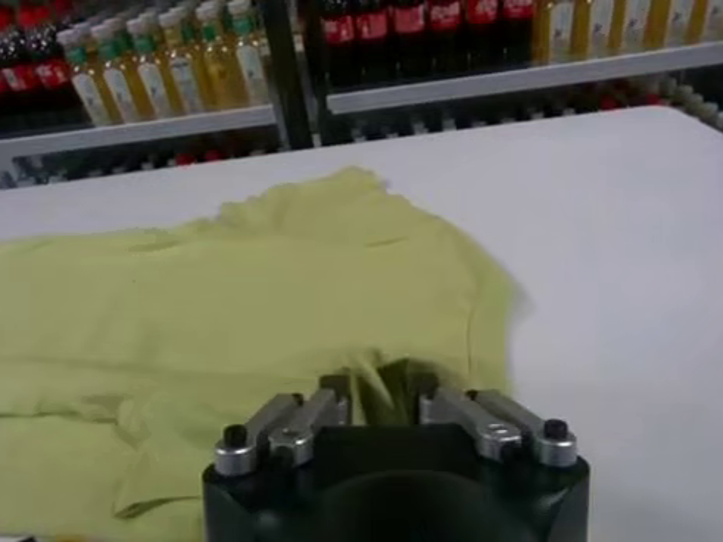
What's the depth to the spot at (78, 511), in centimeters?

22.9

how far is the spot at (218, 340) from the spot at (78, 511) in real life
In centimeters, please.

12.2

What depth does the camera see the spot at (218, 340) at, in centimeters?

32.2

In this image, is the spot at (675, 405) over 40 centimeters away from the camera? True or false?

False.

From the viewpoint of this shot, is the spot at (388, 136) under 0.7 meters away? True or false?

False.

